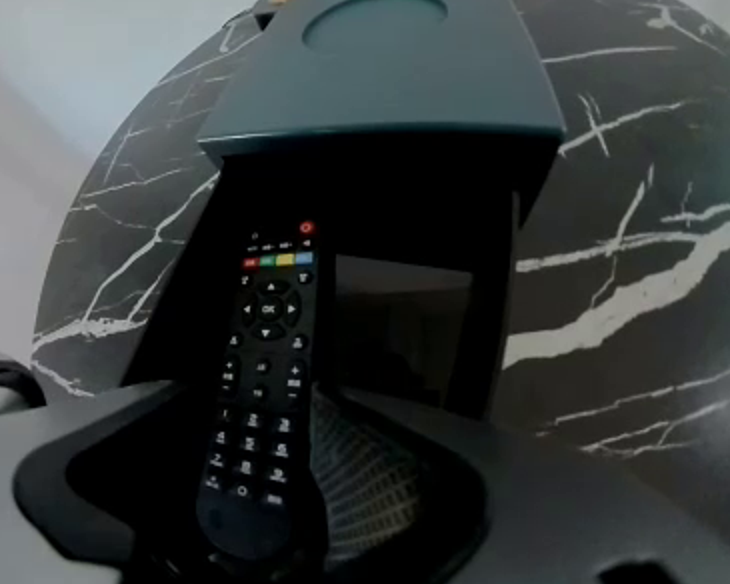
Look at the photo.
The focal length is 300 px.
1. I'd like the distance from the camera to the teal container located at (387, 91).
It's roughly 10.5 centimetres from the lens.
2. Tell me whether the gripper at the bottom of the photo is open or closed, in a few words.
It looks open.
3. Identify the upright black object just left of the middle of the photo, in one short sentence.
It is a remote control with many buttons.
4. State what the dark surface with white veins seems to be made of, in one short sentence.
It seems to be made of marble or a marble-look material.
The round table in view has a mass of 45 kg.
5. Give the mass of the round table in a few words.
45 kg
